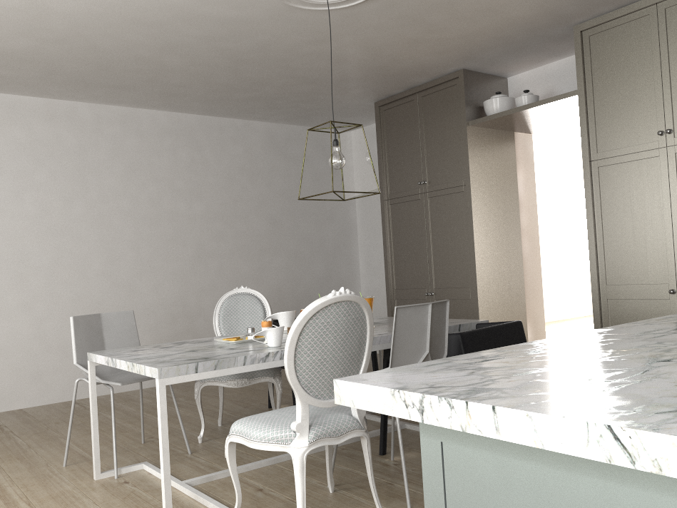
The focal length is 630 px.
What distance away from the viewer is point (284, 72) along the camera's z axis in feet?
15.4

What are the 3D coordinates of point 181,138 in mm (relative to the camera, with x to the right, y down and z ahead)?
(-1394, -1029, 5635)

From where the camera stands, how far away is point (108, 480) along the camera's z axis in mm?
2871

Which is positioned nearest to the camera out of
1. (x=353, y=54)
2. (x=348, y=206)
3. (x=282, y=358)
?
(x=282, y=358)

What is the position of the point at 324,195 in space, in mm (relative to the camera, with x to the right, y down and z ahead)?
(-147, -601, 6545)

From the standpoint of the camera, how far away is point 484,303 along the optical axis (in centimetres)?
483

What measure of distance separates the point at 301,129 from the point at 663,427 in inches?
238

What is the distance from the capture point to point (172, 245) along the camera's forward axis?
5528 mm

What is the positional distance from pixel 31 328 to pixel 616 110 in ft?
14.4

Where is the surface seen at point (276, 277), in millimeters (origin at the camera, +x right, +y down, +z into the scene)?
(-602, 225, 6142)

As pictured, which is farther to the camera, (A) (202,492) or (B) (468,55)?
(B) (468,55)

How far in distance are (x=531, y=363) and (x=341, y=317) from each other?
115 cm

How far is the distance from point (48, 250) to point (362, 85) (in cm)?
280

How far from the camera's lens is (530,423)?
0.67m

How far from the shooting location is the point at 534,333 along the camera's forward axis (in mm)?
5281

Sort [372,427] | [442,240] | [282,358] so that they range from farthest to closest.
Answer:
1. [442,240]
2. [372,427]
3. [282,358]

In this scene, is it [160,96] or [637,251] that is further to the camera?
[160,96]

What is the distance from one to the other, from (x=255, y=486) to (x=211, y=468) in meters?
0.38

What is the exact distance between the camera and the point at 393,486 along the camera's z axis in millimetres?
2552

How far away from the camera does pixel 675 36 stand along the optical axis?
3610 millimetres

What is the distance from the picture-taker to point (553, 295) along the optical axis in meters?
8.85

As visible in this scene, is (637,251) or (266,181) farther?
(266,181)

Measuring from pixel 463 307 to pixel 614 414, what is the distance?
14.4 feet
